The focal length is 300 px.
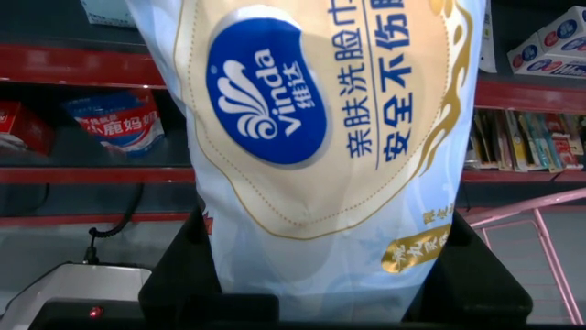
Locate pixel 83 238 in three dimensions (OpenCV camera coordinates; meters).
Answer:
(-0.711, 0.258, 1.008)

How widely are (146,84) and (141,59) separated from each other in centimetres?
2.9

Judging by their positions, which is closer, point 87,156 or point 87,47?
point 87,47

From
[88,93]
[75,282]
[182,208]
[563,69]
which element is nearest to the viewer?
[563,69]

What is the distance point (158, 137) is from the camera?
69.5 centimetres

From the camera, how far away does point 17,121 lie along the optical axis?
21.66 inches

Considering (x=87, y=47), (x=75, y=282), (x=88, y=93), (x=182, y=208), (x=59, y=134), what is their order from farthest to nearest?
(x=182, y=208), (x=75, y=282), (x=59, y=134), (x=88, y=93), (x=87, y=47)

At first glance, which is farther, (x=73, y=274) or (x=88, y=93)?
(x=73, y=274)

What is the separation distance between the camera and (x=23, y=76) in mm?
305

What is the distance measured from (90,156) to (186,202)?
0.424 meters

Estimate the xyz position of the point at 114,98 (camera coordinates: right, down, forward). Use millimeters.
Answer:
(-326, -118, 545)

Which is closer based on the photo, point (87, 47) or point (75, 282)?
point (87, 47)

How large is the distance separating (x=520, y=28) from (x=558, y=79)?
9.0cm

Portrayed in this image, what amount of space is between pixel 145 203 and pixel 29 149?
456mm

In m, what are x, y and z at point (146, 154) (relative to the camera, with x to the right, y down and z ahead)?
(-0.339, -0.020, 0.689)

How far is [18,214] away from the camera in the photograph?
95.4 centimetres

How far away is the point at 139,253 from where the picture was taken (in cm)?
103.0

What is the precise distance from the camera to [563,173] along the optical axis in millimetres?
897

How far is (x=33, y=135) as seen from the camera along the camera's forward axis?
0.596 metres

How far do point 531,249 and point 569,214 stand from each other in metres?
0.291

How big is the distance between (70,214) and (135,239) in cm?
21.6

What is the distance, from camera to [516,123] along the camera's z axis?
0.880 meters

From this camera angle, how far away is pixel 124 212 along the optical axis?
1.010 m
